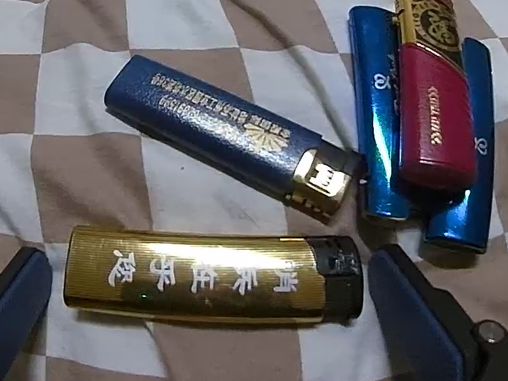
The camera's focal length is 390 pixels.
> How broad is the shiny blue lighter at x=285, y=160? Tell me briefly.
2.1 centimeters
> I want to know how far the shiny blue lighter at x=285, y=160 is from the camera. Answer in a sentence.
It's about 10.4 centimeters away.
